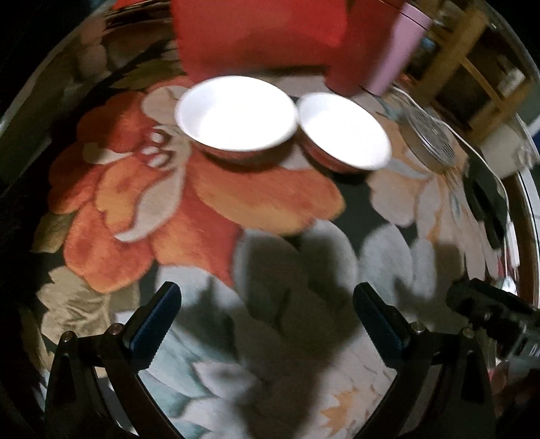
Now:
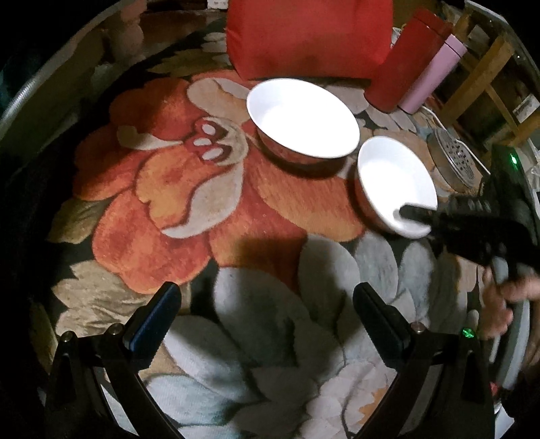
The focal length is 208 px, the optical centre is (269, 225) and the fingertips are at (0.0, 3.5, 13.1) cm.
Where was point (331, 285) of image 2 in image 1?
[270, 281]
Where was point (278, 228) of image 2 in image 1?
[214, 225]
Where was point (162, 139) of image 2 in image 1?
[117, 152]
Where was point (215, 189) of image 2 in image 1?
[158, 193]
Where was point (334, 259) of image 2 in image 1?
[274, 253]
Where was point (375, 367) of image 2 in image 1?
[336, 368]
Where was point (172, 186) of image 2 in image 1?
[123, 195]
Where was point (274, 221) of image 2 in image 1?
[211, 219]
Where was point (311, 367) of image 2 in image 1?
[256, 365]
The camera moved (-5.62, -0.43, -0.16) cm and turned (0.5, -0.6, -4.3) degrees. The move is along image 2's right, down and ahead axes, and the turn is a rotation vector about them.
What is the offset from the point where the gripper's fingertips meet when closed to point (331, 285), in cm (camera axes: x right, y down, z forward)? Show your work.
In image 1: (270, 281)
Lens distortion: small
With the camera's turn undone = (270, 281) rotated by (-0.5, 0.6, 4.3) degrees = (268, 283)
Disparity in x = 268 - 331 = -63 px
Pixels from centre = 268 - 269 = -1 px
Depth = (focal length * move right - pixels from centre * move ahead) / disparity = (208 * (-5.62) - (-1) * (-0.16)) / (-63) = (-1168.96 - 0.16) / (-63) = -1169.12 / (-63) = 18.6 cm
Right of the camera ~ 5.9 cm
Down from the camera ~ 5.7 cm
Offset = (right, down, depth) - fingertips = (5.9, 5.7, 18.6) - (0.0, 3.5, 13.1) = (5.9, 2.2, 5.5) cm
Would closing now pinch that exact spot? no
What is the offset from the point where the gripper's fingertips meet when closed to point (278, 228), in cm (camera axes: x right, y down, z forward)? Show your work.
In image 1: (214, 225)
Lens distortion: small
With the camera's turn undone = (214, 225) rotated by (-0.5, 0.6, 4.3) degrees = (216, 223)
Disparity in x = 216 - 278 = -62 px
Pixels from centre = 216 - 269 = -53 px
Depth = (focal length * move right - pixels from centre * move ahead) / disparity = (208 * (-5.62) - (-53) * (-0.16)) / (-62) = (-1168.96 - 8.48) / (-62) = -1177.44 / (-62) = 19.0 cm
Right of the camera = (x - centre x) * depth / focal length = (278 - 269) * 19.0 / 208 = 0.8 cm
Down from the camera = (y - centre y) * depth / focal length = (228 - 225) * 19.0 / 208 = 0.3 cm
Offset = (right, down, depth) - fingertips = (0.8, 0.3, 19.0) - (0.0, 3.5, 13.1) = (0.8, -3.2, 5.9) cm
Would closing now pinch that exact spot? no
